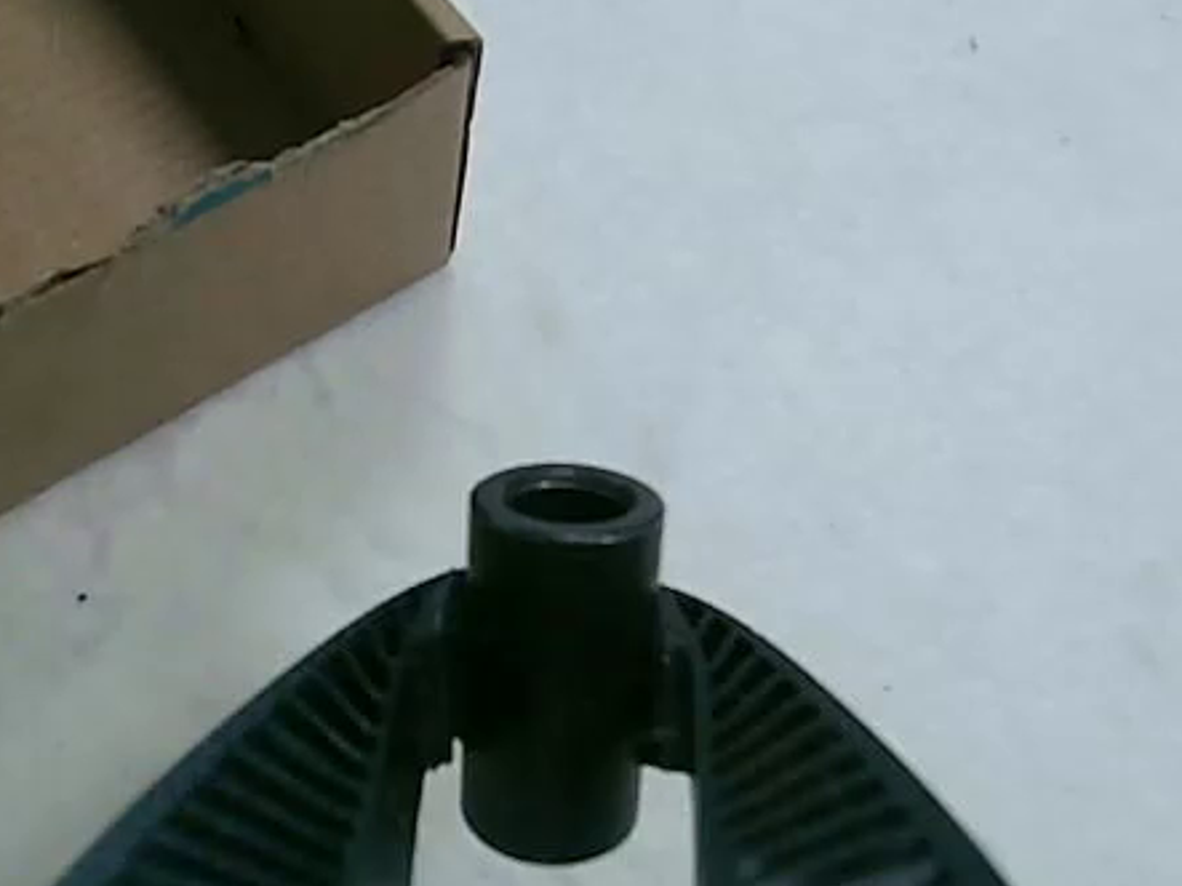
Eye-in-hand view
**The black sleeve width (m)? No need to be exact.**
about 0.02 metres

